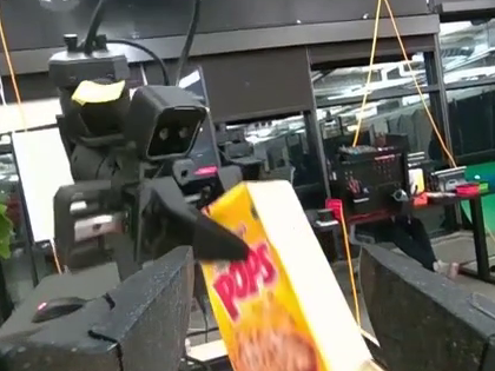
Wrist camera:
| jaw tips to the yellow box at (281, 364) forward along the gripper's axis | 2.9 in. |
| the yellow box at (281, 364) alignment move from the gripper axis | Right by 0.3 in, down by 4.4 in. |
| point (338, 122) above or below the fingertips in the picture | Above. |
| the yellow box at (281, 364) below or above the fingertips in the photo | Below. |
